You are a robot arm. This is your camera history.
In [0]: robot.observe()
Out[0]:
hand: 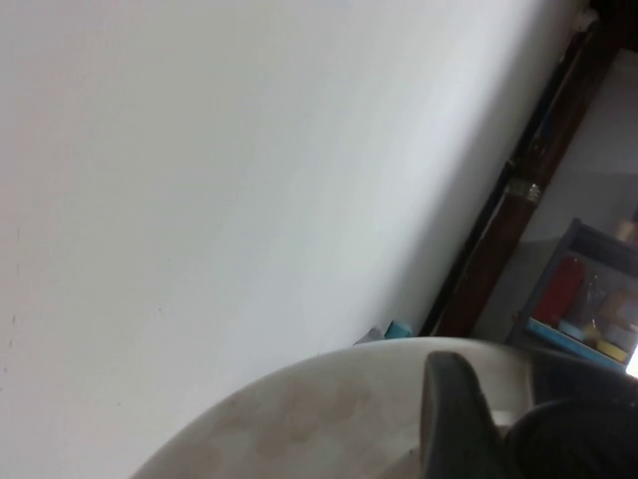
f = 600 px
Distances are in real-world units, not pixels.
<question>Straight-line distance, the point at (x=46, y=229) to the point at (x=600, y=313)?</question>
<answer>10.4 ft</answer>
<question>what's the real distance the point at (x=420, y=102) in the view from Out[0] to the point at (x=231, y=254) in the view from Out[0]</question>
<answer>2.0 ft</answer>
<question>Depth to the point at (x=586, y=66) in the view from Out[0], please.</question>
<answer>10.0 ft</answer>
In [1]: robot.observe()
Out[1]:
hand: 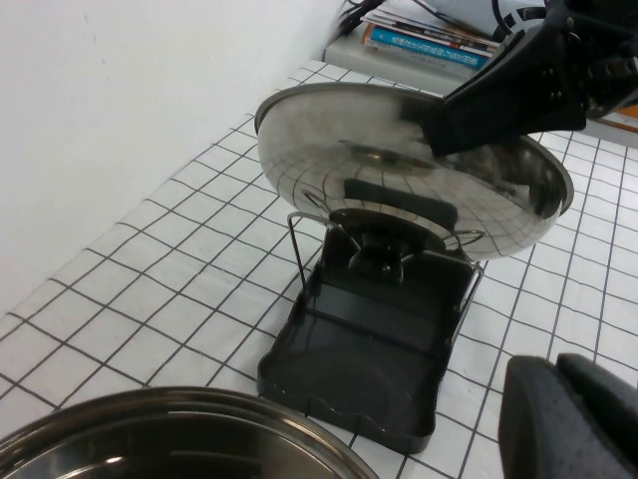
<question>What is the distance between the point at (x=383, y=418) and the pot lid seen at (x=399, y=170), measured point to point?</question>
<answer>0.8 ft</answer>
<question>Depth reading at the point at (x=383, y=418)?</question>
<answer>1.6 ft</answer>
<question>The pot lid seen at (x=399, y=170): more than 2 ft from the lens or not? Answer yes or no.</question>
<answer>no</answer>
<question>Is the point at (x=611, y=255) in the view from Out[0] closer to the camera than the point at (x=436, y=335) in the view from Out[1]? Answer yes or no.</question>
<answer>no</answer>
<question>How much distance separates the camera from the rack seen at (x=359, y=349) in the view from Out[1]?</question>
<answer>1.8 ft</answer>
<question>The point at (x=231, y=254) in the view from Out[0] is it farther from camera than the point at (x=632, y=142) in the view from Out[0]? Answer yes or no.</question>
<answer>no</answer>
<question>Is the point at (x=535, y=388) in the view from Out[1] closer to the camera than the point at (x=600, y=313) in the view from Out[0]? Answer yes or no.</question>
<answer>yes</answer>
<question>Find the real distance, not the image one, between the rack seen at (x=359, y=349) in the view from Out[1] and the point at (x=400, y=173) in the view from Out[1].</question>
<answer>0.8 ft</answer>
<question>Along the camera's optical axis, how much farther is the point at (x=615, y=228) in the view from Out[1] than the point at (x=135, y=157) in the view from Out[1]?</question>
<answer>0.4 ft</answer>
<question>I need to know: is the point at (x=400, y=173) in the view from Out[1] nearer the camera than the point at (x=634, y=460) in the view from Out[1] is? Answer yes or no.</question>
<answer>no</answer>
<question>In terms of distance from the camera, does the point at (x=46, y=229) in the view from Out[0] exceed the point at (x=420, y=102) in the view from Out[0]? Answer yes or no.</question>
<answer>no</answer>
